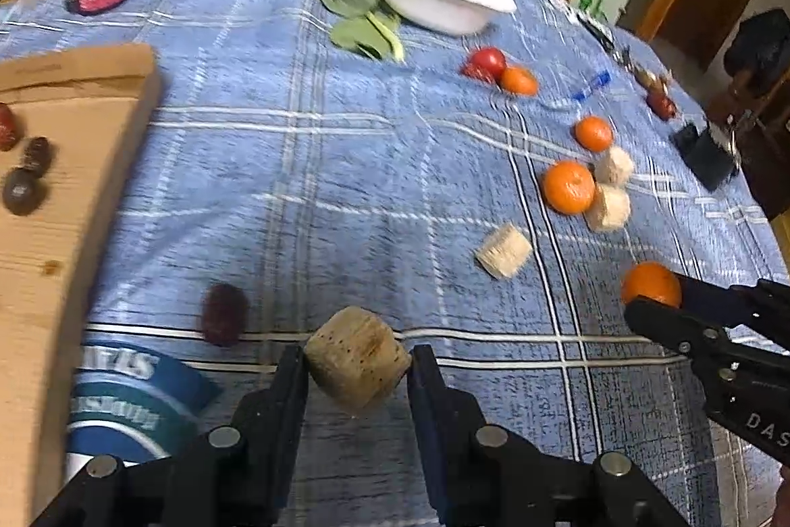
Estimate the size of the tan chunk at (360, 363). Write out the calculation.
Physical size ~ 2.6 cm
Endpoints: (323, 324), (389, 394)
Size in pixels = sqrt((389 - 323)**2 + (394 - 324)**2) = 96 px
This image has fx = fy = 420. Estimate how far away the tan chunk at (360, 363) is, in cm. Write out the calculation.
Depth = focal length * physical size / size in pixels = 420 * 2.6 / 96 = 11.4 cm
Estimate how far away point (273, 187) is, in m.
0.207
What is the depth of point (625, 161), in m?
0.260
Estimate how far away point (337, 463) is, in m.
0.149
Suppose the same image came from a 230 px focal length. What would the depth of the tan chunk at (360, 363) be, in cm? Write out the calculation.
Depth = focal length * physical size / size in pixels = 230 * 2.6 / 96 = 6.2 cm
